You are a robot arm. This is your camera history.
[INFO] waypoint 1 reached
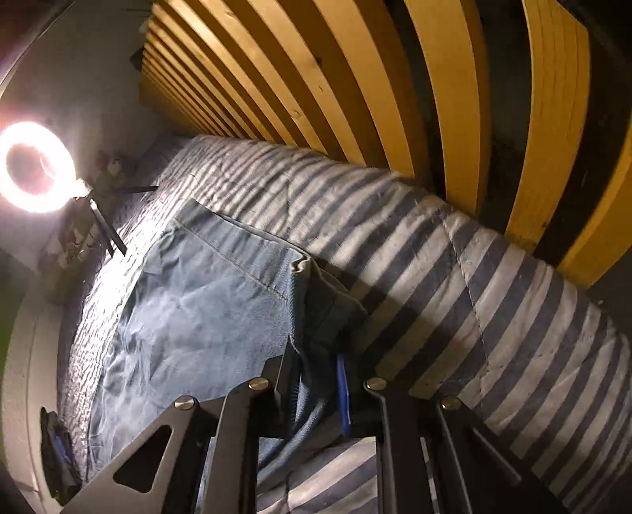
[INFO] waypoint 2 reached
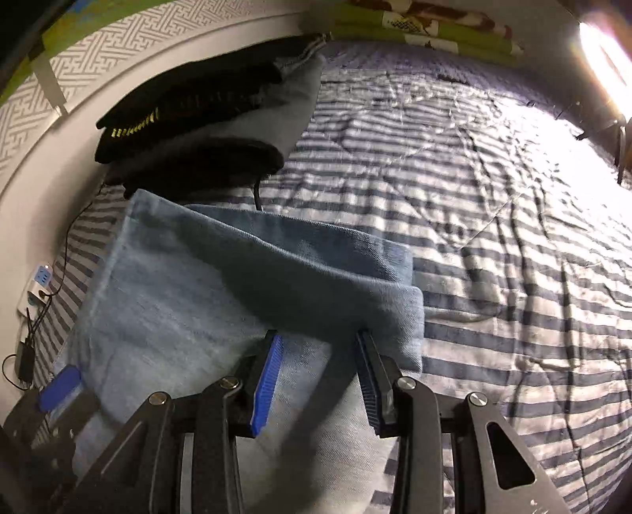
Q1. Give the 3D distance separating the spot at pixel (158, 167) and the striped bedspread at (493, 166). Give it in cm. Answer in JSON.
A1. {"estimate_cm": 33.3}

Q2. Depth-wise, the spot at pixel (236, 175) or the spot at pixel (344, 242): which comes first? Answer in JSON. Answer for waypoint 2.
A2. {"estimate": "spot at pixel (344, 242)"}

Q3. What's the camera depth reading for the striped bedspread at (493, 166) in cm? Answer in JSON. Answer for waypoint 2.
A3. {"estimate_cm": 18.5}

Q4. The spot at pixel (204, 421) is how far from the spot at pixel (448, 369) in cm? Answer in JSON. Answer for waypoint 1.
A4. {"estimate_cm": 10.8}

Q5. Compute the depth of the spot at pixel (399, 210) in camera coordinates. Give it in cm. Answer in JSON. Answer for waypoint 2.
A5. {"estimate_cm": 17.4}

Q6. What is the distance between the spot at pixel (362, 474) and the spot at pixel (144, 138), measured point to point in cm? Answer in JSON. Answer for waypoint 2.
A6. {"estimate_cm": 30.1}

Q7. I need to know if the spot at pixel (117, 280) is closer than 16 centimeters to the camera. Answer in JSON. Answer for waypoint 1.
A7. {"estimate": false}

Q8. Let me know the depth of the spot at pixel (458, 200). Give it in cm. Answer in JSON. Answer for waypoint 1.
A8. {"estimate_cm": 14.2}

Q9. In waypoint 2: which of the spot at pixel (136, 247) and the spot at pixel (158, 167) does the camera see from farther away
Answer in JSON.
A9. {"estimate": "spot at pixel (158, 167)"}

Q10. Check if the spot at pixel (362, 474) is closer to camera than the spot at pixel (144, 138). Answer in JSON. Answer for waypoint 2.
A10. {"estimate": true}

